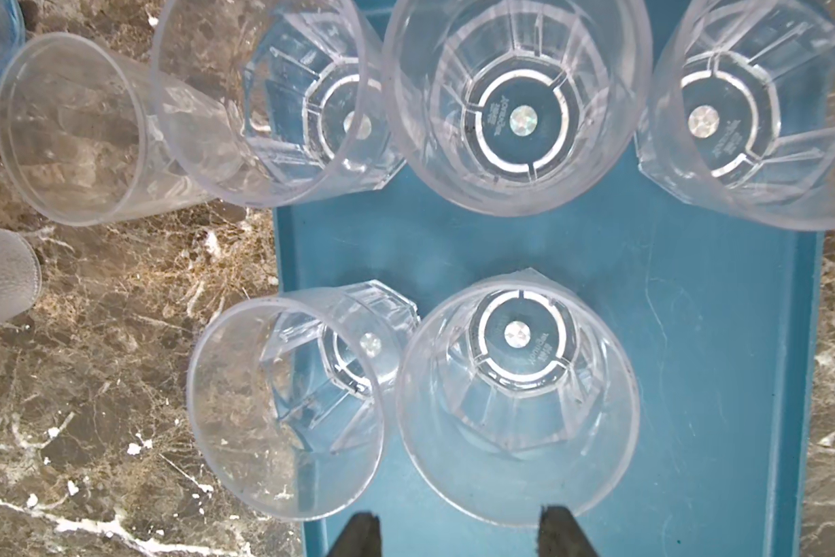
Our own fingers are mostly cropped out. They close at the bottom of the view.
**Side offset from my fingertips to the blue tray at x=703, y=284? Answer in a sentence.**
I'd say 12.0 cm to the right.

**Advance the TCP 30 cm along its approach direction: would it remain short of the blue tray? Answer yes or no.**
No

